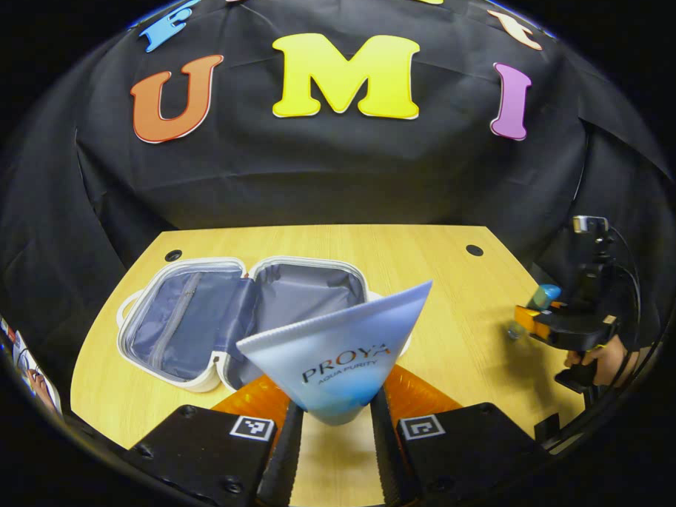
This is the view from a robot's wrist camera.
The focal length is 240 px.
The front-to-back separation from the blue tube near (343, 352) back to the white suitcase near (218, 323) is 26 cm.
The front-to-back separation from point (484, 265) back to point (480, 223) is 13 cm.
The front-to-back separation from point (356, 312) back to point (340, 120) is 41 cm.
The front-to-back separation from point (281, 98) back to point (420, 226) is 25 cm.
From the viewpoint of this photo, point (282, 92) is 42 cm away.
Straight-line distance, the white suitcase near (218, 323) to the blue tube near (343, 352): 34 cm.
